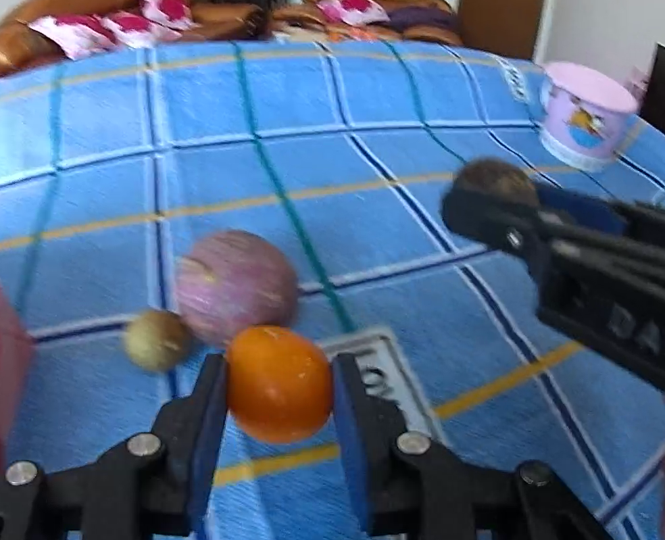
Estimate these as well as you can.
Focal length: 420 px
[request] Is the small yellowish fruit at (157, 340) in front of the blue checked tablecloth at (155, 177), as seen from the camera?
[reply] Yes
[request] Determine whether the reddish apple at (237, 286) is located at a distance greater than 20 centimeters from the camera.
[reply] No
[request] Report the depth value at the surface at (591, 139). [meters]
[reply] About 0.335 meters
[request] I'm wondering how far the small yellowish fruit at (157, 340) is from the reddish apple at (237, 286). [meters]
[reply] About 0.038 meters
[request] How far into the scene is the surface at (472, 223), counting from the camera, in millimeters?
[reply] About 142 millimeters
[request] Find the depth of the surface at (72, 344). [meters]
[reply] About 0.155 meters
